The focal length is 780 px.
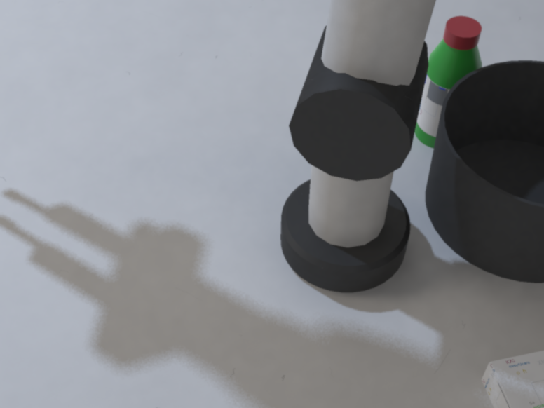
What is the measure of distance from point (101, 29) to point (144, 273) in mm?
334

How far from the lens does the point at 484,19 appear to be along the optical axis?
86.6 centimetres

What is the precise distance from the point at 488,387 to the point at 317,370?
125 mm

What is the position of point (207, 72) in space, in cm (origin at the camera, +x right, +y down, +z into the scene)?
(-6.7, -13.6, 80.4)

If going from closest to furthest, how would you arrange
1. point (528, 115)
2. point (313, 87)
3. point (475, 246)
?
1. point (313, 87)
2. point (475, 246)
3. point (528, 115)

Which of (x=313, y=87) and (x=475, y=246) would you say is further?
(x=475, y=246)

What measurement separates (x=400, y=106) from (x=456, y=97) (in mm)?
194

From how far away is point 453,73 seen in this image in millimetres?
667

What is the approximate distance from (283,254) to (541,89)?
0.27m

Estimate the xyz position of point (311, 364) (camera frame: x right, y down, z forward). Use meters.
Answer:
(0.030, 0.120, 0.586)

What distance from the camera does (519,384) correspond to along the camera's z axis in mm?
547

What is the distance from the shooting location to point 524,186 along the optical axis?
27.52 inches

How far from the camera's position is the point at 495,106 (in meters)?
0.70

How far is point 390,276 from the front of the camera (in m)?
0.63

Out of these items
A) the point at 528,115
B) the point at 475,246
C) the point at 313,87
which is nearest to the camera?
the point at 313,87

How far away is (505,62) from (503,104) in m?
0.05

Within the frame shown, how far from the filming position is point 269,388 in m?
0.57

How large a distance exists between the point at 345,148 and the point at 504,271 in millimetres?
204

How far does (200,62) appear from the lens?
814 mm

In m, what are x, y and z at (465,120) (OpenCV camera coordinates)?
(0.174, -0.075, 0.702)

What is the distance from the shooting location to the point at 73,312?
24.17 inches
